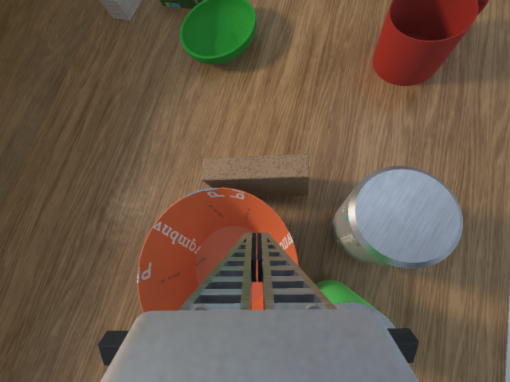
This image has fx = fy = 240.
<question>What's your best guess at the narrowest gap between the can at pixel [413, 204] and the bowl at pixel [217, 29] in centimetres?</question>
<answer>25</answer>
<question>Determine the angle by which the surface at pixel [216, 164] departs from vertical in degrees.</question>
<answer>90</answer>
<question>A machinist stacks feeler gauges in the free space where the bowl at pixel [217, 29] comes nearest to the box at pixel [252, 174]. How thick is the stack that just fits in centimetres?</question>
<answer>17</answer>
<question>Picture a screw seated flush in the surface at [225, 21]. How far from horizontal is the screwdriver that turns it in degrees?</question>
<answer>62</answer>
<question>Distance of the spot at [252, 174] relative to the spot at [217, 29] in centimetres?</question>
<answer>30</answer>
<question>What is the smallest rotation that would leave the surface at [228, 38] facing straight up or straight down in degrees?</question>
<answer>0</answer>
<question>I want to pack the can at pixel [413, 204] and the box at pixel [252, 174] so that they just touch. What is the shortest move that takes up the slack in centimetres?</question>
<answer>4</answer>
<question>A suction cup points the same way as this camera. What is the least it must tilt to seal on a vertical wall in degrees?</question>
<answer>72</answer>
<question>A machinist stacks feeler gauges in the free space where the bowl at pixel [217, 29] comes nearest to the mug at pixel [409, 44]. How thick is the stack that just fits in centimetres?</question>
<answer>16</answer>
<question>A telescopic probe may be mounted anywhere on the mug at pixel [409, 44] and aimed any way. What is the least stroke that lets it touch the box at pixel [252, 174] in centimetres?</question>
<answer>16</answer>
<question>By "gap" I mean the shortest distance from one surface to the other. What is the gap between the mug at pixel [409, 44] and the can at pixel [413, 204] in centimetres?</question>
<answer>15</answer>
